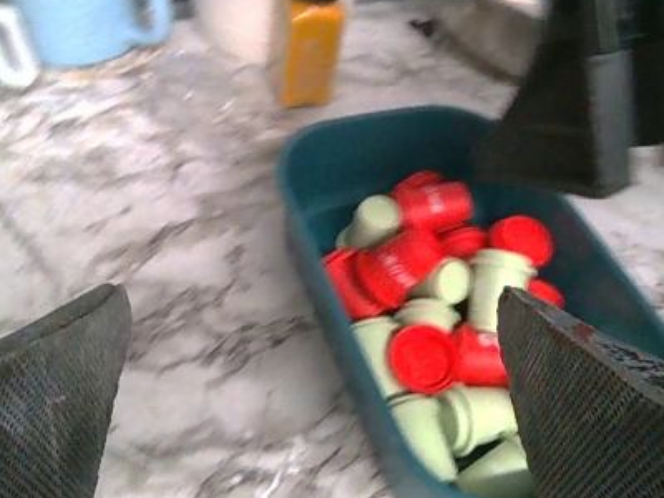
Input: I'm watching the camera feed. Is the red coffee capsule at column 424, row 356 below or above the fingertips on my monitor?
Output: below
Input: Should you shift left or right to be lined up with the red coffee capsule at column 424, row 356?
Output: right
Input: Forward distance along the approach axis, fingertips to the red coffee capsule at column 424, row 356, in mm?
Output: 80
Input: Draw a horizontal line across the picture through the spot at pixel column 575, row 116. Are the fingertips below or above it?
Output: below
